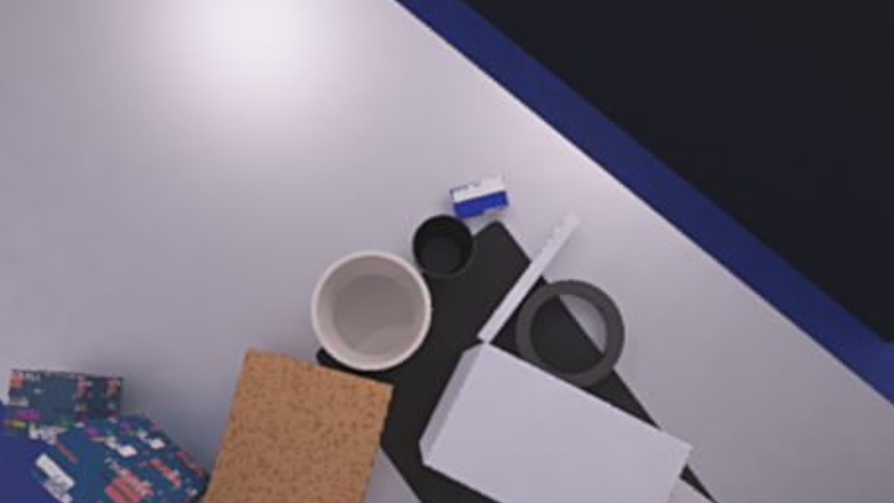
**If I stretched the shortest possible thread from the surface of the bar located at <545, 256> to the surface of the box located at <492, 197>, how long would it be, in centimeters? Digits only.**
5.0

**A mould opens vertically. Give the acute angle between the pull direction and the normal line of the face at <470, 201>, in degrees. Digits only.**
1

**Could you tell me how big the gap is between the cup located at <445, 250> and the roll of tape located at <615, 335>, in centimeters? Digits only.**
6.6

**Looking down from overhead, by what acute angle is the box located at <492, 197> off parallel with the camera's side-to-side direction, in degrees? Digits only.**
15

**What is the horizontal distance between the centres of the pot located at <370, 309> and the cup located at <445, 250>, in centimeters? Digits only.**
8.5

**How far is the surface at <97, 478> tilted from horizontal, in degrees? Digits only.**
0

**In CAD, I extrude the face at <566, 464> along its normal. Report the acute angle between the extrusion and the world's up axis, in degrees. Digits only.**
0

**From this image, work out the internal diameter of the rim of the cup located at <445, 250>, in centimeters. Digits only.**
5.4

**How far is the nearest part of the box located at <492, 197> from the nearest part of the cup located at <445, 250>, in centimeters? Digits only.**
1.5

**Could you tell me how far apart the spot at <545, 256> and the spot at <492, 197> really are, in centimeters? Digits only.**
7.5

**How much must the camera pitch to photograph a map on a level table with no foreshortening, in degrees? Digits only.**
8

